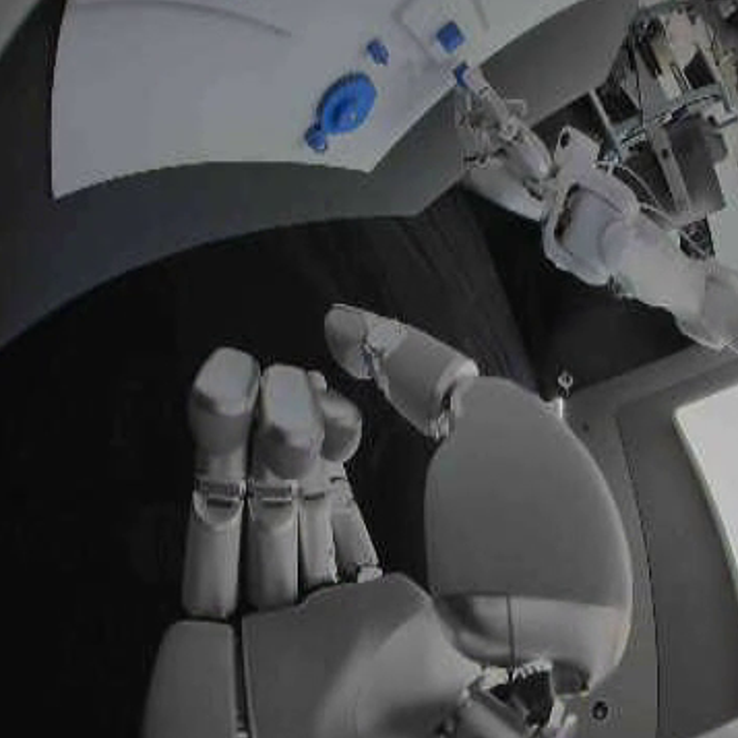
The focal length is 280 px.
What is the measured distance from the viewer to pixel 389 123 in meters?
0.319

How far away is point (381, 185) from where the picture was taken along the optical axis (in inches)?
19.47

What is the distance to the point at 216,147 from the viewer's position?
7.67 inches

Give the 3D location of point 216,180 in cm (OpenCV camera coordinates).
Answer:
(-14.9, -15.2, 23.3)

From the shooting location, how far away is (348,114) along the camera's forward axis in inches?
9.16

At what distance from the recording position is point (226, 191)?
0.841 feet

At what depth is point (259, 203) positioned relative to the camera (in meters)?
0.319

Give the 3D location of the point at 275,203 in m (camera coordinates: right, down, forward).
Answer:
(-0.124, -0.180, 0.345)

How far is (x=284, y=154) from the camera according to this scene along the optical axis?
0.859ft

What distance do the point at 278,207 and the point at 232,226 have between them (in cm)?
6.7

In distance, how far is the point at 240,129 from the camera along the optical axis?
0.641 feet

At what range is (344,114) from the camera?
9.06 inches

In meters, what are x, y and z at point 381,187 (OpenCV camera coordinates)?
(0.021, -0.282, 0.503)
